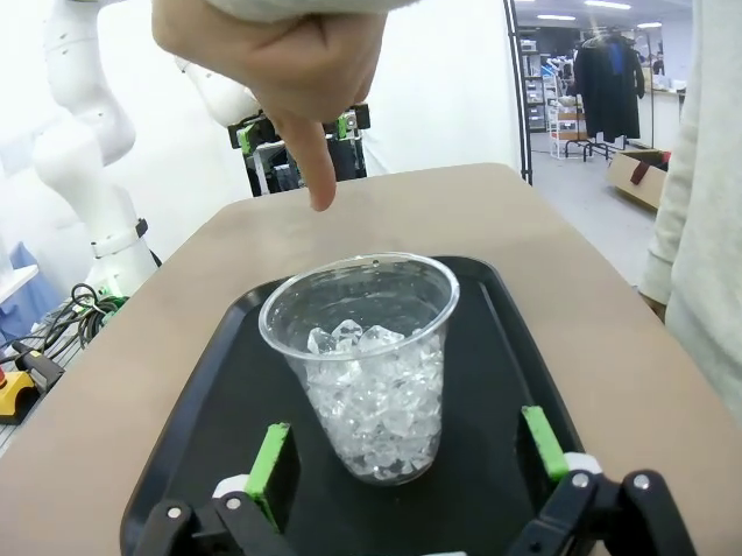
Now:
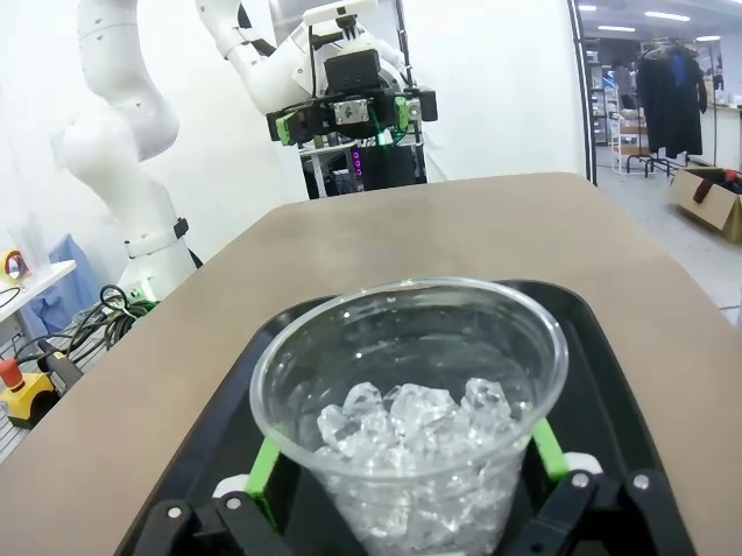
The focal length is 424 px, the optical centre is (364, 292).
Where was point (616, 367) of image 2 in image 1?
[517, 315]
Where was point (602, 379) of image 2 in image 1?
[506, 324]
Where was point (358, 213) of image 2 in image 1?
[304, 207]
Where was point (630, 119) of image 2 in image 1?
[568, 106]
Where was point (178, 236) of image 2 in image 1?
[140, 235]
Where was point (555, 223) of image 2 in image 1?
[477, 208]
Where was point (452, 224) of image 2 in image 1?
[388, 213]
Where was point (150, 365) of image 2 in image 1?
[135, 346]
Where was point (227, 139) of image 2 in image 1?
[174, 140]
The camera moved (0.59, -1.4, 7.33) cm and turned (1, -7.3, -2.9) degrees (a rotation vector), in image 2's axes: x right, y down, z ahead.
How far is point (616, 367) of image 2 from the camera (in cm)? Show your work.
Same point in image 1: (517, 315)
Lens distortion: too large to triangulate
Depth by eye ≈ 20.8 cm
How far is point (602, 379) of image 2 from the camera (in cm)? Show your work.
Same point in image 1: (506, 324)
Lens distortion: too large to triangulate
Depth by eye ≈ 20.9 cm
